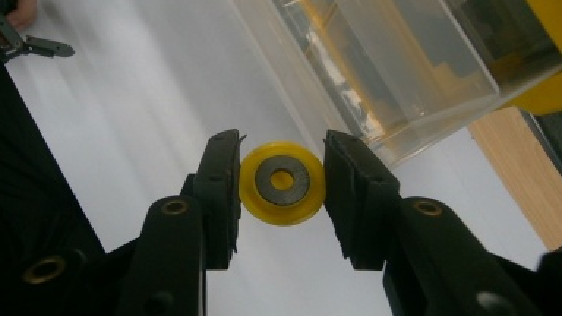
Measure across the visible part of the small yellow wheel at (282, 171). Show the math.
True size ≈ 2.5 cm
Endpoints: (282, 142), (282, 224)
Size in the image = 224 − 142 = 82 px
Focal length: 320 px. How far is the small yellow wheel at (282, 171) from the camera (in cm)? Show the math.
Distance from the camera = focal length × true size ÷ size in the image = 320 × 2.5 ÷ 82 = 9.8 cm
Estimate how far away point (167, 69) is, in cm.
42.1
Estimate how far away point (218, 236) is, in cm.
7.8
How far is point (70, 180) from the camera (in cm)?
39.5
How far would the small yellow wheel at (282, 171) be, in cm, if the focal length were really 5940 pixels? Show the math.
Distance from the camera = focal length × true size ÷ size in the image = 5940 × 2.5 ÷ 82 = 181.1 cm
